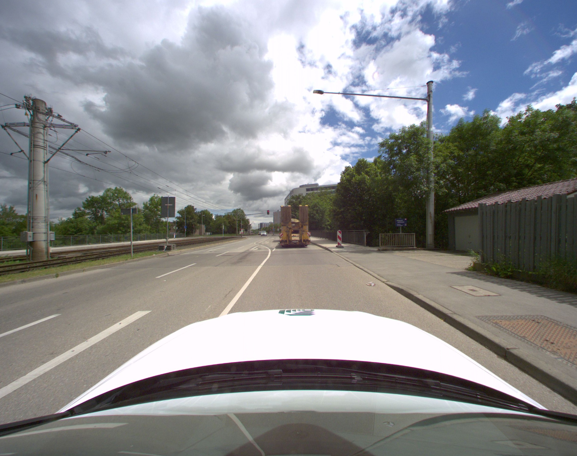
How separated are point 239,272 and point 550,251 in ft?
27.3

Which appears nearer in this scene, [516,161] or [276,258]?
[276,258]

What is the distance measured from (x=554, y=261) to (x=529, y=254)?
647 mm

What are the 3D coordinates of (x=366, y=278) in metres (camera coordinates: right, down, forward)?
(2.36, 1.50, 6.53)

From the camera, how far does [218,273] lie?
8091 millimetres

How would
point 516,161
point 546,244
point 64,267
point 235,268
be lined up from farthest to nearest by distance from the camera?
point 516,161 > point 64,267 > point 235,268 > point 546,244

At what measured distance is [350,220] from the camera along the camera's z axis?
2244cm

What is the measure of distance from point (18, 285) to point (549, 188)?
816 inches

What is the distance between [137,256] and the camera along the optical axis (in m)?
13.1

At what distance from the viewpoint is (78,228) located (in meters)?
45.0

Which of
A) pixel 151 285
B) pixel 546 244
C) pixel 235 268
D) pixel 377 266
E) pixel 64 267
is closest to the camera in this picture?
pixel 546 244

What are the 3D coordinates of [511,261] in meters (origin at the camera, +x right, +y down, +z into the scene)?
(5.85, 0.85, 5.57)

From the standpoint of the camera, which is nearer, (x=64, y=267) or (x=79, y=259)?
(x=64, y=267)

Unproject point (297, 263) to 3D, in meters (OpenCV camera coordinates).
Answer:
(0.42, 1.57, 9.80)

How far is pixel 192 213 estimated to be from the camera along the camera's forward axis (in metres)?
67.4

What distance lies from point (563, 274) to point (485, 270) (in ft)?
6.04

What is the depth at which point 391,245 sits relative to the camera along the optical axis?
45.7 feet

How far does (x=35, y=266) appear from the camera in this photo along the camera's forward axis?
936 centimetres

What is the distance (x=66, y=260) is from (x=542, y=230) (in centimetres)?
1872

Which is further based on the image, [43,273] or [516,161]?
[516,161]

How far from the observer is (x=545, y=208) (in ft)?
15.7

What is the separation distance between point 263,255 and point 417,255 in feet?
27.3

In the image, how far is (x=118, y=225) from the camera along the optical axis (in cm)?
3966
